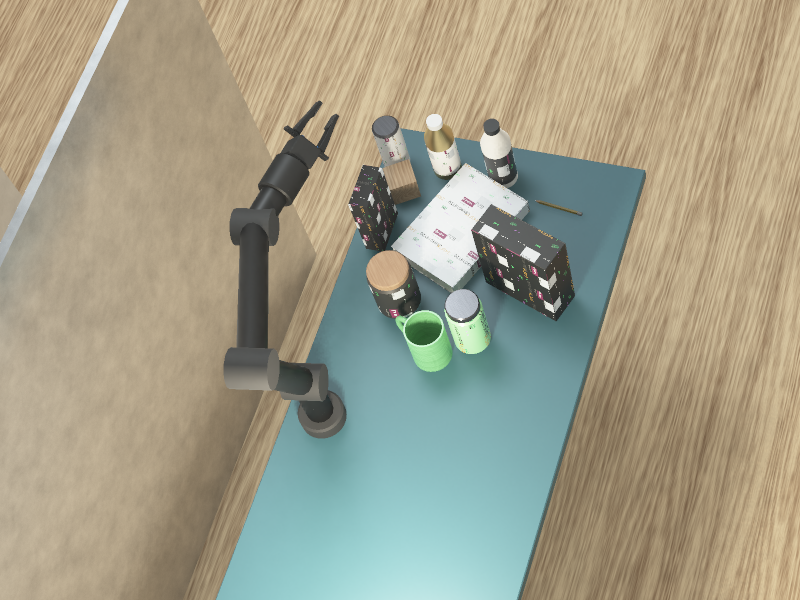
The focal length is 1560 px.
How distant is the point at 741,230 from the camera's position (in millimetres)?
3646

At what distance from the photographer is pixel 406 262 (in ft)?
9.337

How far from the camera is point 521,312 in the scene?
289.4cm

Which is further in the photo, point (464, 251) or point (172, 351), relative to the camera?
point (172, 351)

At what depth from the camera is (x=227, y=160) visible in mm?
3243

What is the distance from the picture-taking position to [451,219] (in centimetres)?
297.7

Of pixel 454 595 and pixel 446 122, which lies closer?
pixel 454 595

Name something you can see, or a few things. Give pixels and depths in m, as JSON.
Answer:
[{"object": "can", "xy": [390, 140], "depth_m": 2.985}, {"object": "bottle", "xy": [498, 154], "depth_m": 2.924}]

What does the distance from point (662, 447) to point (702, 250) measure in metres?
0.503

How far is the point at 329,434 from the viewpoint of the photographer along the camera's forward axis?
2.833 meters

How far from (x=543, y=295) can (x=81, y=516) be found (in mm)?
962

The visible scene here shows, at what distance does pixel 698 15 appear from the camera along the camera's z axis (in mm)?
3957

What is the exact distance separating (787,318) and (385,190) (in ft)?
3.590

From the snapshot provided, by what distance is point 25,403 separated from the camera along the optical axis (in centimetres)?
267.2

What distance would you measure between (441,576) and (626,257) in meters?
1.230

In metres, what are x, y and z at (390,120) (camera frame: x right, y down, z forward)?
(-0.018, -0.343, 2.989)

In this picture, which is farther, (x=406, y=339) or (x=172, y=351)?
(x=172, y=351)

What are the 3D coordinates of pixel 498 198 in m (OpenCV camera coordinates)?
(0.188, -0.193, 2.980)
